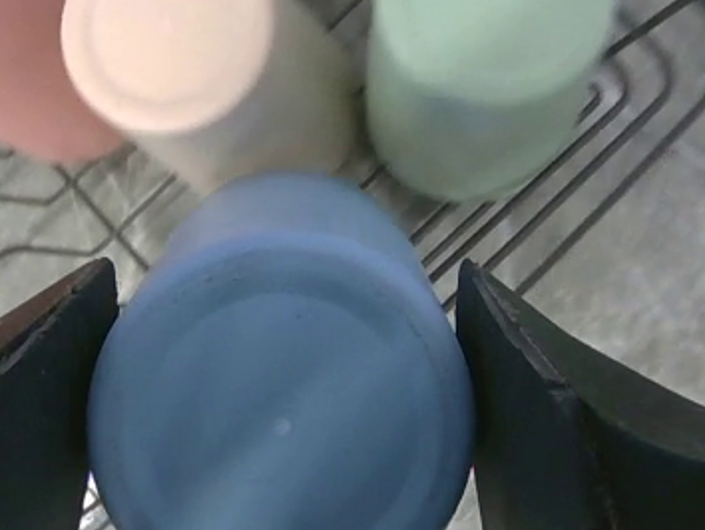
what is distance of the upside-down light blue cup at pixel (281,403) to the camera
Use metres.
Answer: 0.116 metres.
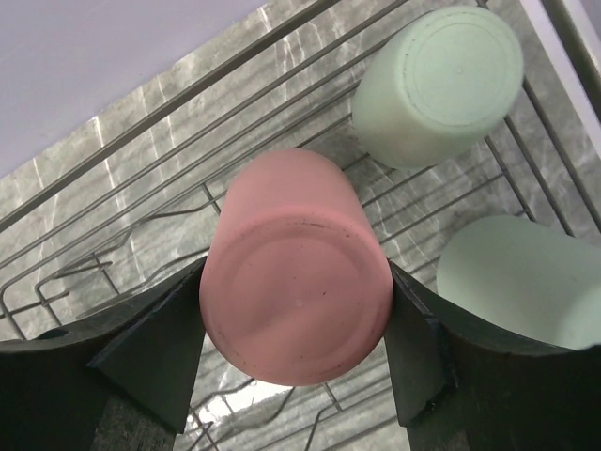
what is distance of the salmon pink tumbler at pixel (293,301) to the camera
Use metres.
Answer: 0.112 metres.
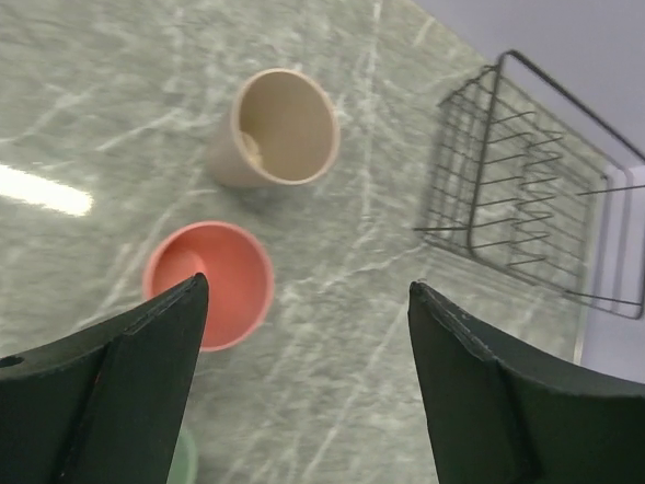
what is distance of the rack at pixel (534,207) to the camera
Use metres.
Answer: 0.686 metres.
